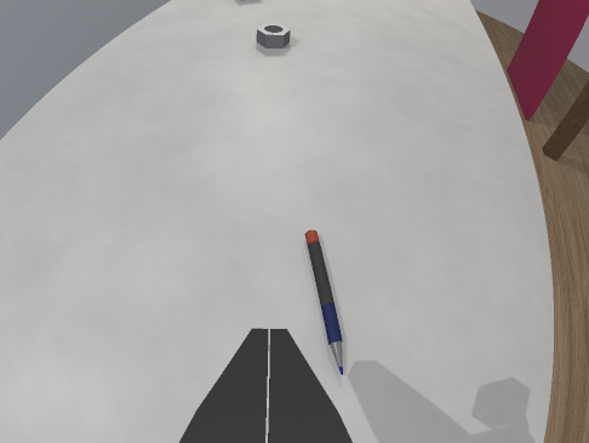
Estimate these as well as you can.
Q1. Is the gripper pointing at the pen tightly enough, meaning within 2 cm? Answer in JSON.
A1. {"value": false}

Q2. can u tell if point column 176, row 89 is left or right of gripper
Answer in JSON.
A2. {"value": "left"}

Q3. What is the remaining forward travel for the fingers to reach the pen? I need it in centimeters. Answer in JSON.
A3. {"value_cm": 8.8}

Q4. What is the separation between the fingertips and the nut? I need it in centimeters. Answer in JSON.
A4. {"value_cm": 38.4}

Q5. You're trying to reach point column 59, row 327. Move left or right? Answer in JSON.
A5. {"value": "left"}

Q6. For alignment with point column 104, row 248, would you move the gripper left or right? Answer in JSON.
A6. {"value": "left"}

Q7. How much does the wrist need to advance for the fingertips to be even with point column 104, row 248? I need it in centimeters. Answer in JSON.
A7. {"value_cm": 11.2}

